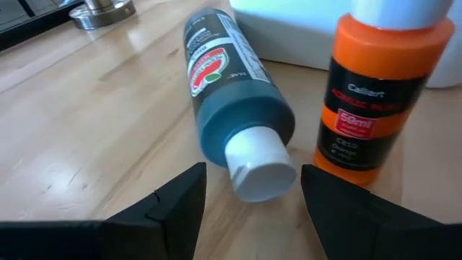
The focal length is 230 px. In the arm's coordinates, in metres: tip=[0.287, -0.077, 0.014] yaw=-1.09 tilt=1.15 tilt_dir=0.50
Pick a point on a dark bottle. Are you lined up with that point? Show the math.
Dark bottle: at (244, 115)
Going straight down, the gripper lands at: (254, 172)
Gap right in the picture: about -0.004 m
Gap up in the picture: about 0.012 m
Picture right, in the arm's axes = (cos(yaw), sin(yaw)) = (cos(-1.09), sin(-1.09)) = (0.462, -0.887)
Picture up, in the arm's axes = (-sin(yaw), cos(yaw)) = (0.887, 0.462)
Move = gap right * picture right + gap up * picture up = -0.004 * (0.462, -0.887) + 0.012 * (0.887, 0.462) = (0.009, 0.009) m
New position = tip + move = (0.287, -0.077) + (0.009, 0.009) = (0.296, -0.068) m
Distance to move = sqrt(0.009^2 + 0.009^2) = 0.013 m
Lined up (within 0.02 m)? 0.013 < 0.02, so yes
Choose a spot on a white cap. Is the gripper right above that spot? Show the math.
White cap: at (260, 165)
Going straight down, the gripper lands at: (254, 172)
Gap right in the picture: about 0.002 m
Gap up in the picture: about -0.011 m, ignoring height (the point only appears above the landing spot because of the viewpoint)
Picture right, in the arm's axes = (cos(yaw), sin(yaw)) = (cos(-1.09), sin(-1.09)) = (0.462, -0.887)
Picture up, in the arm's axes = (-sin(yaw), cos(yaw)) = (0.887, 0.462)
Move = gap right * picture right + gap up * picture up = 0.002 * (0.462, -0.887) + (-0.011) * (0.887, 0.462) = (-0.009, -0.007) m
New position = tip + move = (0.287, -0.077) + (-0.009, -0.007) = (0.278, -0.084) m
Distance to move = sqrt((-0.009)^2 + (-0.007)^2) = 0.011 m
Lined up (within 0.02 m)? 0.011 < 0.02, so yes
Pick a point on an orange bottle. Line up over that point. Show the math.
Orange bottle: at (393, 33)
Going straight down, the gripper lands at: (254, 172)
Gap right in the picture: about 0.040 m
Gap up in the picture: about 0.004 m
Picture right, in the arm's axes = (cos(yaw), sin(yaw)) = (cos(-1.09), sin(-1.09)) = (0.462, -0.887)
Picture up, in the arm's axes = (-sin(yaw), cos(yaw)) = (0.887, 0.462)
Move = gap right * picture right + gap up * picture up = 0.040 * (0.462, -0.887) + 0.004 * (0.887, 0.462) = (0.022, -0.034) m
New position = tip + move = (0.287, -0.077) + (0.022, -0.034) = (0.309, -0.111) m
Distance to move = sqrt(0.022^2 + (-0.034)^2) = 0.040 m
Lined up already (within 0.02 m)? 0.040 >= 0.02, so no
